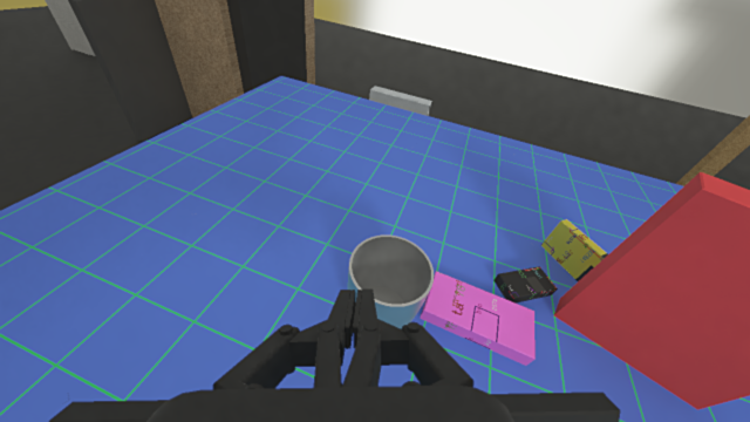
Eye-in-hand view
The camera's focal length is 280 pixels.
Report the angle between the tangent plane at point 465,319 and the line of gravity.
89°.
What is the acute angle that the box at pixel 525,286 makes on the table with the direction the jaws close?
14°.
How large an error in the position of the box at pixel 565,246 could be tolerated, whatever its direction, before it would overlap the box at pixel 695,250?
0.03 meters.
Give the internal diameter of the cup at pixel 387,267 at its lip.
0.06 meters.
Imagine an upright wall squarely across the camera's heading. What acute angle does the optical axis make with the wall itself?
47°.
